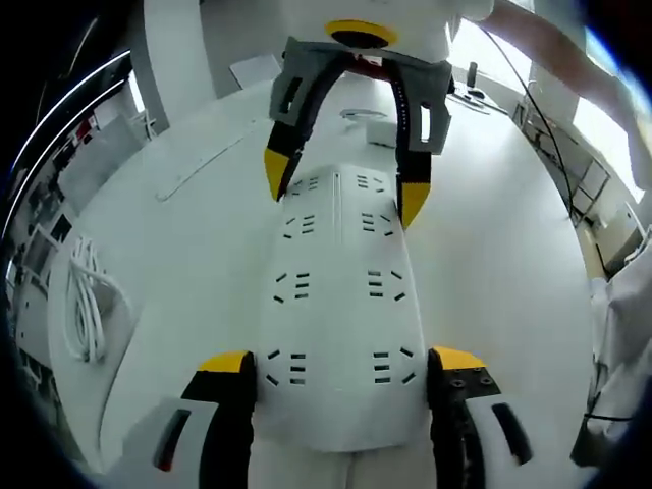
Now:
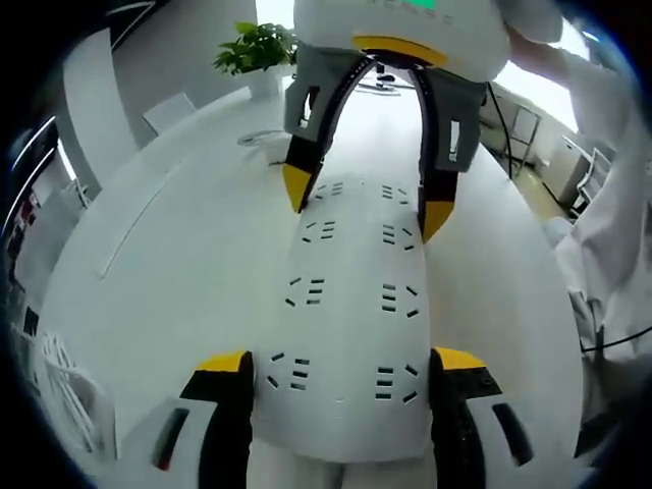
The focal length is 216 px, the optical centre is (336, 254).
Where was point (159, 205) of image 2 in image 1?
[245, 148]
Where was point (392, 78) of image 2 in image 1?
[481, 96]
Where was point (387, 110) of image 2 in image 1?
[477, 126]
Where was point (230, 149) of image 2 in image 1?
[326, 118]
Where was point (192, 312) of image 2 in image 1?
[270, 251]
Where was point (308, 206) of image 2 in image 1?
moved
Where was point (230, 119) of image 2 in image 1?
hidden
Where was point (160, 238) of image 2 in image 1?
[244, 178]
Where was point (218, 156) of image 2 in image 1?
hidden
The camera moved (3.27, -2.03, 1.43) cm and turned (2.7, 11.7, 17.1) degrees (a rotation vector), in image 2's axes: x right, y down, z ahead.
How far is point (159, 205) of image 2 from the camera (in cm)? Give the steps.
In image 1: (245, 148)
Lens distortion: too large to triangulate
Estimated depth ≈ 24.0 cm
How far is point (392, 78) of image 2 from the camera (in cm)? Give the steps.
In image 1: (481, 96)
Lens distortion: too large to triangulate
Estimated depth ≈ 73.6 cm
